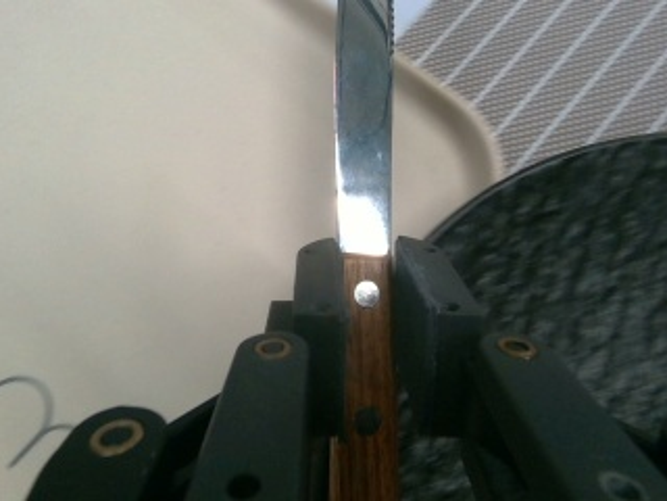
Say whether pixel x=405, y=168 sits closer to the lens than pixel x=467, y=426 does. -> no
Tell me the distance from the camera to pixel x=394, y=249. (Unit: centimetres) -> 9.8
the depth at the knife at x=363, y=197 (centimetres)? -> 9.4
What's the distance to pixel x=105, y=65 from the camera position (centimetres)? -> 17.3
I want to know how far pixel x=96, y=69 is from the camera. (Unit: centimetres) -> 17.3
Looking at this photo, what's the depth of pixel x=340, y=414 (centimetres)? -> 7.4
distance the knife at x=363, y=197 and pixel x=405, y=168
(Unit: centimetres) -> 6.6
How much distance separates the camera from pixel x=647, y=245 (centimetres)? -> 12.9
